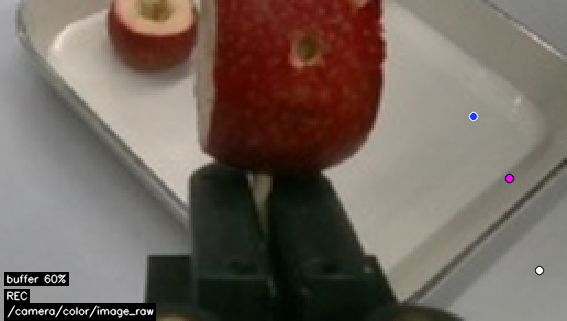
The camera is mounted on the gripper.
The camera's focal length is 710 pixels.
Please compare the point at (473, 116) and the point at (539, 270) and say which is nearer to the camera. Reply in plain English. Looks like the point at (539, 270).
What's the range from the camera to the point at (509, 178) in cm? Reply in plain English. Roughly 23.6 cm.
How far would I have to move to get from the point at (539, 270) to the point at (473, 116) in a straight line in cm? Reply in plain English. Roughly 5.9 cm.
